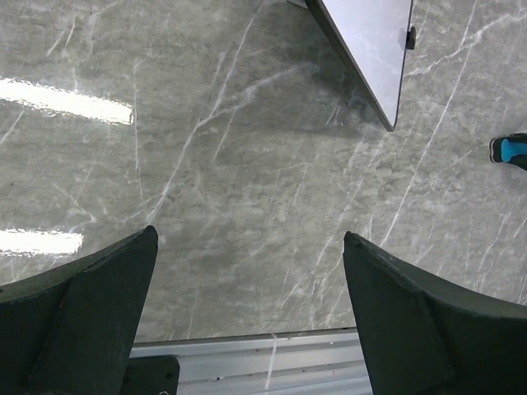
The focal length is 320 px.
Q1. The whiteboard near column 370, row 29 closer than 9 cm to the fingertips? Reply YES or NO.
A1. NO

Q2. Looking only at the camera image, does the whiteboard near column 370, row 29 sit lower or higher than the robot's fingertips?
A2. higher

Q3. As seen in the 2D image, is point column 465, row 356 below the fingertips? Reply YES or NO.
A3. YES

